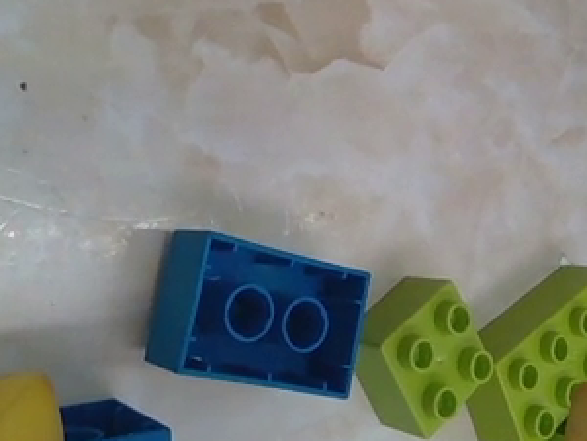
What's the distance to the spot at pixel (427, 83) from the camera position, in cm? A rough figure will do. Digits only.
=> 24
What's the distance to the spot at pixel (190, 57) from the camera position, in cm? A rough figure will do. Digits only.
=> 20
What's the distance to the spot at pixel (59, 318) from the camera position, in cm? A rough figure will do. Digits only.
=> 18
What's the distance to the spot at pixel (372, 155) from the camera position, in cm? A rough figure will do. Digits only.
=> 23
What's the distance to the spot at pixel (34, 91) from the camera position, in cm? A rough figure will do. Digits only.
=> 18
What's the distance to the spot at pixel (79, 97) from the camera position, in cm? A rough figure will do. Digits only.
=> 18
